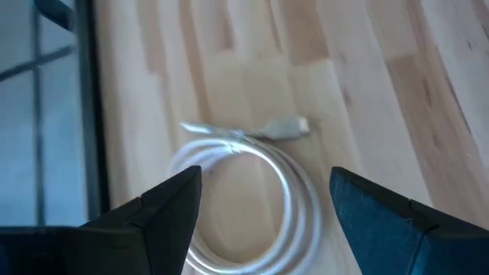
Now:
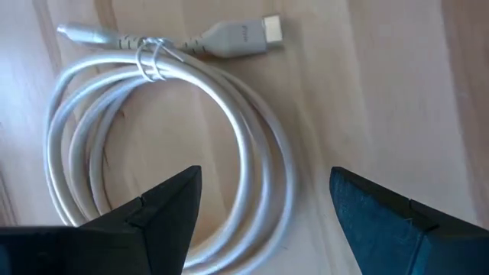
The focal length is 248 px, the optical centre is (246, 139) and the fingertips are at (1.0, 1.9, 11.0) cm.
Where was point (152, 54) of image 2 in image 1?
[235, 139]
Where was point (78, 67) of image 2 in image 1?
[188, 146]
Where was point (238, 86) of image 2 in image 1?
[284, 157]
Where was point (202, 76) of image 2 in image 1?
[263, 150]
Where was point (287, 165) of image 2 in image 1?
[316, 208]
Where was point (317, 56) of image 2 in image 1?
[331, 140]
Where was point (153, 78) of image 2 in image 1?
[234, 151]
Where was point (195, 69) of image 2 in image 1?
[260, 147]
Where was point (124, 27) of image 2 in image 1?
[219, 124]
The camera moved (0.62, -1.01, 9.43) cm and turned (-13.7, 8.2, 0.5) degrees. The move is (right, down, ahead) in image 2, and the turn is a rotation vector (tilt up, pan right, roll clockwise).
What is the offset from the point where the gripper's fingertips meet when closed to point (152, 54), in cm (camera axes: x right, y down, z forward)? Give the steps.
Match in image 1: (235, 139)
Lens distortion: small
With the camera's turn undone = (235, 139) rotated by (13.7, -8.2, -0.5) degrees = (198, 78)
Disparity in x = 198 − 152 = 46 px
Pixels from centre = 198 − 246 = -48 px
Depth = (focal length × move right − pixels from centre × move ahead) ÷ disparity = (248 × 0.62 − (-48) × 9.43) ÷ 46 = (153.76 − (-452.64)) ÷ 46 = 606.4 ÷ 46 = 13.2 cm
Right of the camera = (x − centre x) × depth ÷ focal length = (152 − 246) × 13.2 ÷ 248 = -5.0 cm
Down from the camera = (y − centre y) × depth ÷ focal length = (54 − 139) × 13.2 ÷ 248 = -4.5 cm
Offset = (right, down, depth) − fingertips = (-5.0, -4.5, 13.2) − (1.0, 1.9, 11.0) = (-6.0, -6.4, 2.2) cm
Between the fingers? no
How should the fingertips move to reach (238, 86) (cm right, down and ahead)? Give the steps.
Match in image 1: (284, 157)
Lens distortion: small
With the camera's turn undone = (284, 157) rotated by (13.7, -8.2, -0.5) degrees = (248, 97)
Disparity in y = 97 − 86 = 11 px
Pixels from centre = 97 − 139 = -42 px
Depth = (focal length × move down − pixels from centre × move ahead) ÷ disparity = (248 × (-1.01) − (-42) × 9.43) ÷ 11 = (-250.48 − (-396.06)) ÷ 11 = 145.58 ÷ 11 = 13.2 cm
Right of the camera = (x − centre x) × depth ÷ focal length = (238 − 246) × 13.2 ÷ 248 = -0.4 cm
Down from the camera = (y − centre y) × depth ÷ focal length = (86 − 139) × 13.2 ÷ 248 = -2.8 cm
Offset = (right, down, depth) − fingertips = (-0.4, -2.8, 13.2) − (1.0, 1.9, 11.0) = (-1.4, -4.7, 2.2) cm
Between the fingers? no
